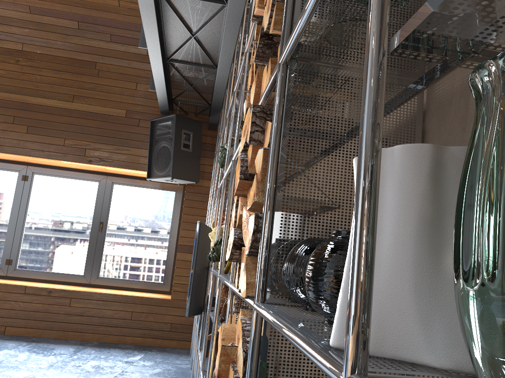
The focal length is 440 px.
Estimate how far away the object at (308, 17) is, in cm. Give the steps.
Opposite edges: (287, 41), (367, 4)
Real size ≈ 22.9 cm
Size in pixels = √((367 - 287)² + (41 - 4)²) = 88 px
Depth = focal length × real size / size in pixels = 440 × 22.9 / 88 = 114.5 cm
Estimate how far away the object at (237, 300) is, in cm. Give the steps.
Opposite edges: (223, 283), (223, 316)
Real size ≈ 18.5 cm
Size in pixels = 316 - 283 = 33 px
Depth = focal length × real size / size in pixels = 440 × 18.5 / 33 = 246.7 cm
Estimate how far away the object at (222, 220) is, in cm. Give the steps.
Opposite edges: (223, 209), (223, 226)
Real size ≈ 17.1 cm
Size in pixels = 226 - 209 = 17 px
Depth = focal length × real size / size in pixels = 440 × 17.1 / 17 = 442.6 cm
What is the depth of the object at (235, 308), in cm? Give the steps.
Opposite edges: (219, 321), (245, 302)
Real size ≈ 16.4 cm
Size in pixels = √((245 - 219)² + (321 - 302)²) = 32 px
Depth = focal length × real size / size in pixels = 440 × 16.4 / 32 = 225.5 cm
